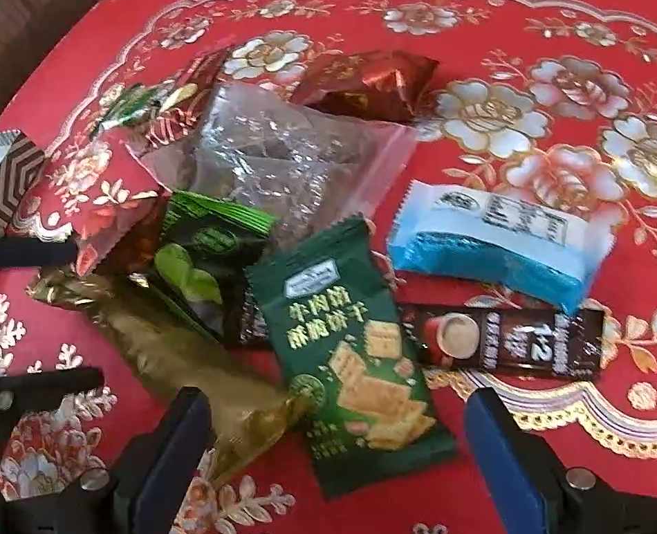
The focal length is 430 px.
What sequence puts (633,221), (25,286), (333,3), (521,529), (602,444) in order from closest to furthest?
1. (521,529)
2. (602,444)
3. (633,221)
4. (25,286)
5. (333,3)

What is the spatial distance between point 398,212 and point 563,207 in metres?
0.075

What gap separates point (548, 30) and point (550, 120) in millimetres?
87

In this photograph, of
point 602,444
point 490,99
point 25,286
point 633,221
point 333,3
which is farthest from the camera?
point 333,3

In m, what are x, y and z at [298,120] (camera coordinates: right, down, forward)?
(-0.014, -0.066, 0.183)

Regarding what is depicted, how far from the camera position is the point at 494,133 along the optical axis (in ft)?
0.624

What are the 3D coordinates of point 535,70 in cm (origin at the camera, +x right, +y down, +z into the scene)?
(11.6, -11.2, 20.2)

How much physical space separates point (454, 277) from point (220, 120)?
0.402 feet

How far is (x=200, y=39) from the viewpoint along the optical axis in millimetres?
305

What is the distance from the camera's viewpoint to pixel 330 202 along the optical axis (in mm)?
187

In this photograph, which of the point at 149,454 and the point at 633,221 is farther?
the point at 633,221

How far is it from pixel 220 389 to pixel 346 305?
5.4 centimetres

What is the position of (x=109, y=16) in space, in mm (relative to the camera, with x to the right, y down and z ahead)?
(-276, -317, 416)

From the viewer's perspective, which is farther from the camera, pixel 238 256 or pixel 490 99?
pixel 490 99

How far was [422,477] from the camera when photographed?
138 mm

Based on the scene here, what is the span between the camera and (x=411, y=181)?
0.184 meters

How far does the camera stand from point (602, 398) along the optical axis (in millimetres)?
130

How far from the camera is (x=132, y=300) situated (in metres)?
0.171

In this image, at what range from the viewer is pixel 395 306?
0.148 metres

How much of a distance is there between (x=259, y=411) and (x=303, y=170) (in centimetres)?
10.3

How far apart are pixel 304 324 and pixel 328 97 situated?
0.117m

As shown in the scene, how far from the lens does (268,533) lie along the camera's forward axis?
14.2 cm

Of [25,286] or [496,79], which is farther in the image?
[25,286]
